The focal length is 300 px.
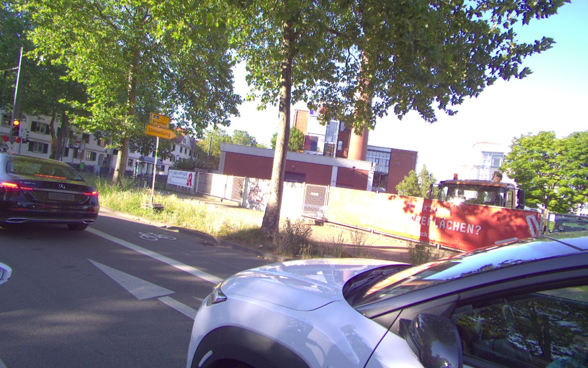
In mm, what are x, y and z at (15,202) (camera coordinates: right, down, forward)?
(-4683, 171, 5053)

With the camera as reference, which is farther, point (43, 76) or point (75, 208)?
point (43, 76)

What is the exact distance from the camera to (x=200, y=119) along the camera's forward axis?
19.2m

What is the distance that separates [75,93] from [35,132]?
78.9 feet

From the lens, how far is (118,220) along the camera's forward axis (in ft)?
29.6

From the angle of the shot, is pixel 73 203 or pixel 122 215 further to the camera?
pixel 122 215

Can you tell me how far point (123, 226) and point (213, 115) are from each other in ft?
45.3

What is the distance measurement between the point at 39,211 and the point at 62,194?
483mm

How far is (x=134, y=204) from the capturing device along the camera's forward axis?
11.7m

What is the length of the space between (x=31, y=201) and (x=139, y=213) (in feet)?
16.6

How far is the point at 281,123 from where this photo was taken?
318 inches

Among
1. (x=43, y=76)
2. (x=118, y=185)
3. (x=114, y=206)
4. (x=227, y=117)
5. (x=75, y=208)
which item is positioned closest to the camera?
(x=75, y=208)

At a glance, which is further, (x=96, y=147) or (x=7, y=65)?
(x=96, y=147)

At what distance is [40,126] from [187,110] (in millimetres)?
43566

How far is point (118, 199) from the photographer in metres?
11.8

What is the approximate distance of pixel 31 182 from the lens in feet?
17.4

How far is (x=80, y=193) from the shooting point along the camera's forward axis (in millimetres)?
5855

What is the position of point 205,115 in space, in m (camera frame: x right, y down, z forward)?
(-5.76, -4.76, 19.43)

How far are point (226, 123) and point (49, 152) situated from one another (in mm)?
47332

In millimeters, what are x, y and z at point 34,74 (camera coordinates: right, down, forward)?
(-22706, -9821, 26279)

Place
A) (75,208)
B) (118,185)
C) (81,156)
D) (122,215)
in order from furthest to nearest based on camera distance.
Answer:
(81,156)
(118,185)
(122,215)
(75,208)

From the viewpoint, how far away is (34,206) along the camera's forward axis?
5.29m

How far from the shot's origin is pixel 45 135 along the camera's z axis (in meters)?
48.3
